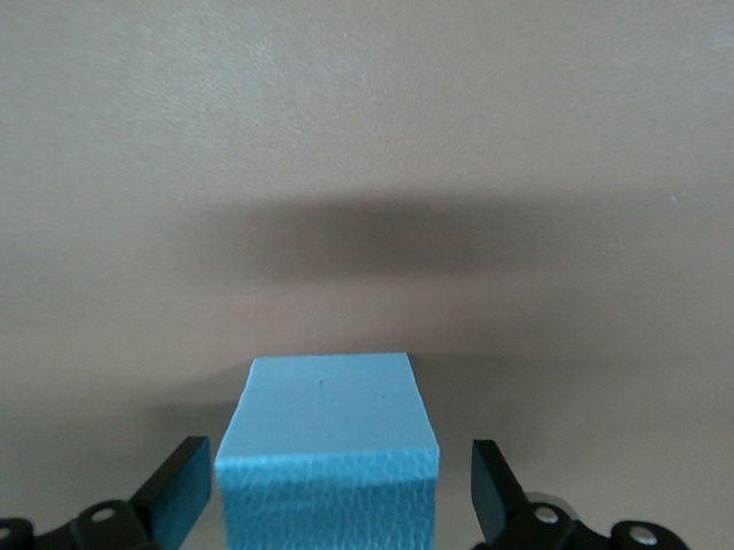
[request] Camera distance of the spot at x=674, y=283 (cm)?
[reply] 18.2 centimeters
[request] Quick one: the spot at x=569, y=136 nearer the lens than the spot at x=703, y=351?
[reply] Yes
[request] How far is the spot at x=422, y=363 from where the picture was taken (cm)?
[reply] 18.3 centimeters
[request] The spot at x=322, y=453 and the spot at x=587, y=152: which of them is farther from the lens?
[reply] The spot at x=587, y=152
